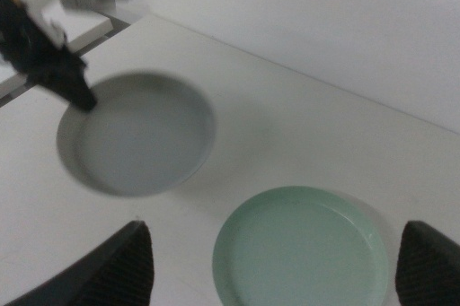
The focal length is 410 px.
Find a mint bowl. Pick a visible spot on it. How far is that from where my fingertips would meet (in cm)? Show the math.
Where the fingertips would meet: at (276, 251), depth ≈ 11.9 cm
Mint bowl: at (300, 247), depth ≈ 46.5 cm
Forward = object depth − fingertip depth = 46.5 − 11.9 = 34.6 cm
Right of the fingertips ≈ 4.7 cm
Down from the fingertips ≈ 8.7 cm
Straight-line distance = √(forward² + right² + down²) = √(34.6² + 4.7² + 8.7²) = 36.0 cm
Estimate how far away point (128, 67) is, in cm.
71.7
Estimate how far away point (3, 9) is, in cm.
38.1
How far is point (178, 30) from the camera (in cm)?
78.5
